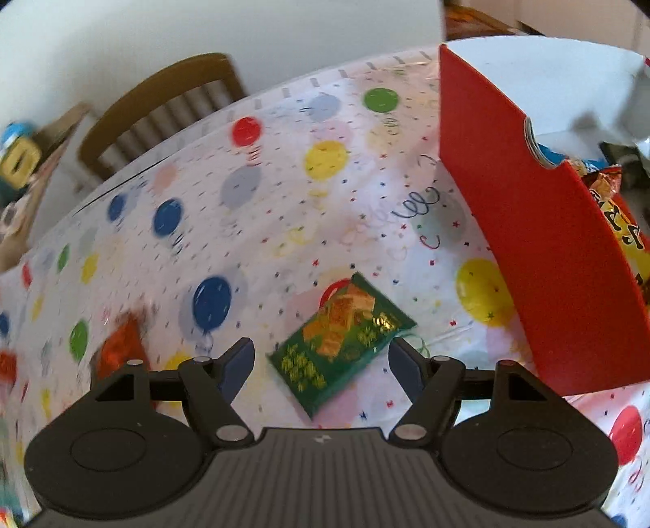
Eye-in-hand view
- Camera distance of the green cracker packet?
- 7.2 inches.
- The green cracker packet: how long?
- 3.2 inches.
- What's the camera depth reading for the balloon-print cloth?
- 10.0 inches.
